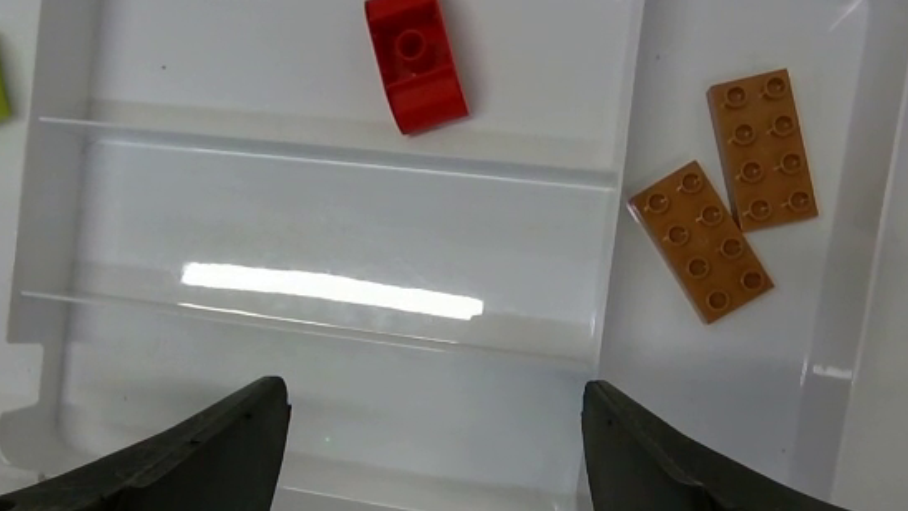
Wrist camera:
For the red lego seen at (415, 58) to get to the orange studded plastic brick seen at (701, 244), it must be dragged across the image to the right.
Considering only the image's vertical axis, the way the red lego seen at (415, 58) lies from the orange studded plastic brick seen at (701, 244) is up.
